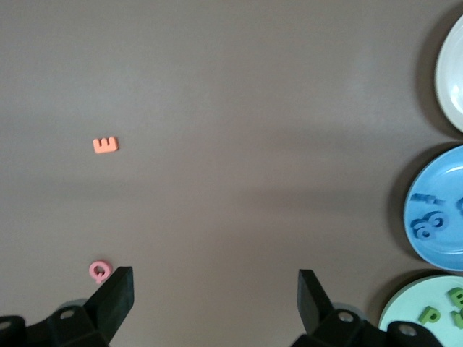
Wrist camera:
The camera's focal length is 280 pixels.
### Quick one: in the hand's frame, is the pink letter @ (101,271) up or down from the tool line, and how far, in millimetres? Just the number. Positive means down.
118

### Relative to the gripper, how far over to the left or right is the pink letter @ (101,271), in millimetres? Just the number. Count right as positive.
-205

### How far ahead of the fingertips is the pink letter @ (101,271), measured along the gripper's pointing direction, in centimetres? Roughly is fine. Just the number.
28

